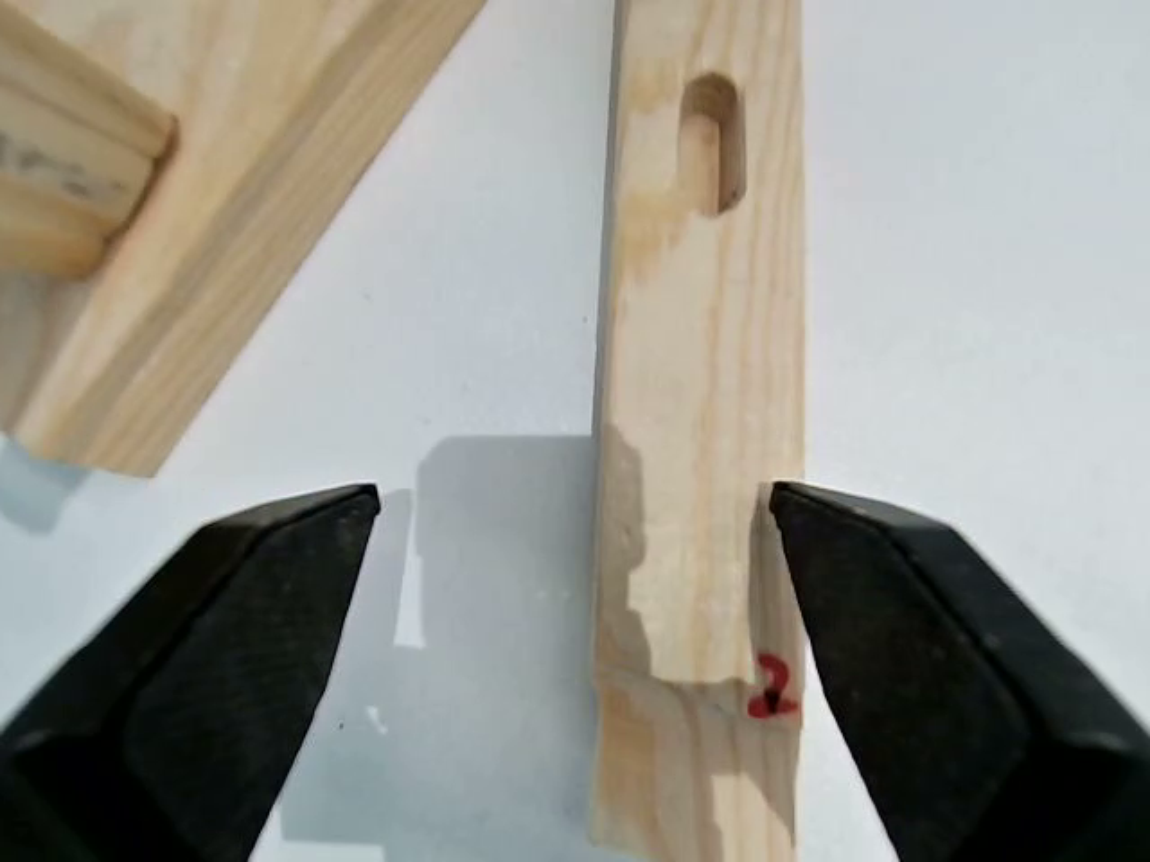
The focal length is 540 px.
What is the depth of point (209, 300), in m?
0.115
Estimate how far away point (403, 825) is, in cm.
11.0
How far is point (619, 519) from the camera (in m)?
0.097
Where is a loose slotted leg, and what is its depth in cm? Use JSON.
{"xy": [703, 449], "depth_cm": 9.8}
